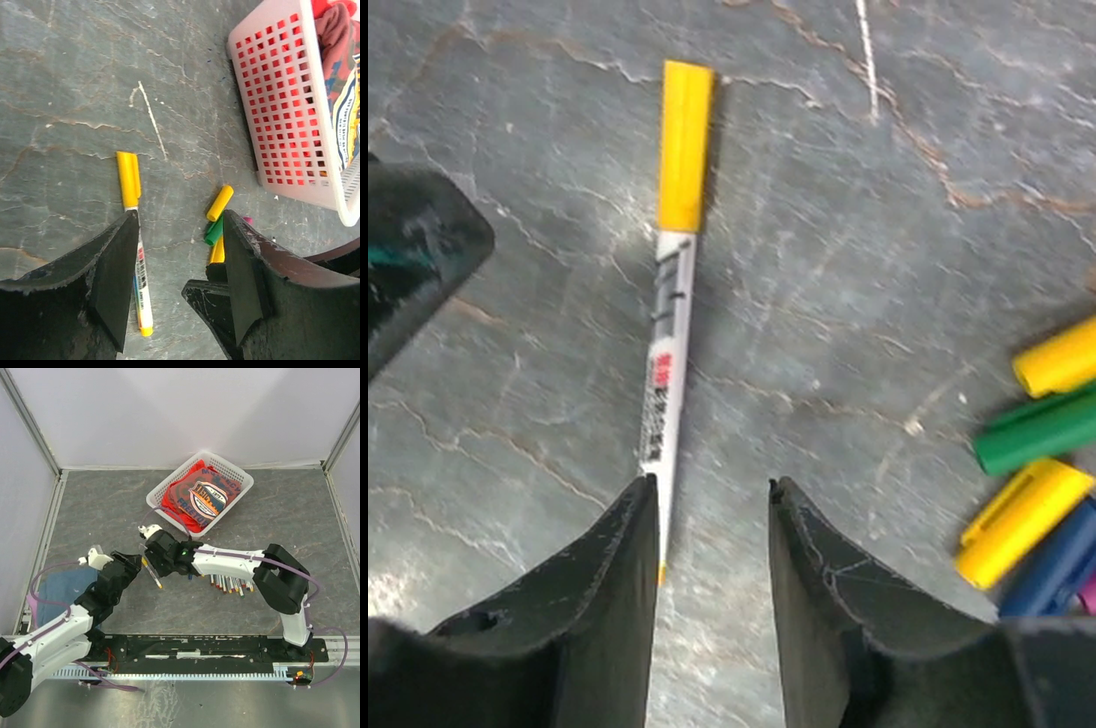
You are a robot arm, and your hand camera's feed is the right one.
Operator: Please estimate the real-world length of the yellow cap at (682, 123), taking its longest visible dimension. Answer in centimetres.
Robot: I'd put the yellow cap at (682, 123) at 3.9 cm.
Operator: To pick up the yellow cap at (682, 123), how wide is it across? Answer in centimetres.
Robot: Maybe 1.2 cm.
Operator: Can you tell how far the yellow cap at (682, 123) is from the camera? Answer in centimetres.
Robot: Roughly 16.7 cm from the viewpoint.
